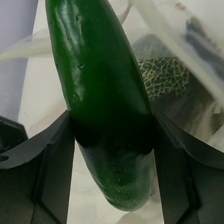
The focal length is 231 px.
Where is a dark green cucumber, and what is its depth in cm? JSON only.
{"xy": [97, 72], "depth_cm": 10.5}
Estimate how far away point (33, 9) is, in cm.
75.3
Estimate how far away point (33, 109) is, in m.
0.59
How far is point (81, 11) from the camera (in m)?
0.10
